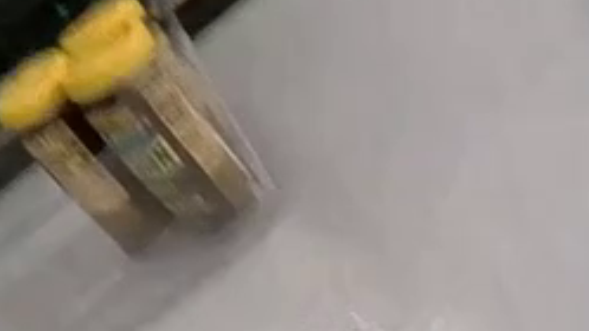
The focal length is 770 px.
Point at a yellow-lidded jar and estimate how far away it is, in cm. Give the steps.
Pixel: (34, 109)
Endpoints: (14, 70), (163, 225)
Apparent span = sqrt((163 - 14)**2 + (225 - 70)**2) = 215 px
True span ~ 11.3 cm
Distance = focal length * true span / apparent span = 770 * 11.3 / 215 = 40.5 cm
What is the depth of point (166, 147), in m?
0.375
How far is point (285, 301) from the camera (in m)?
0.336
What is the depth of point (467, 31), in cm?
41.2
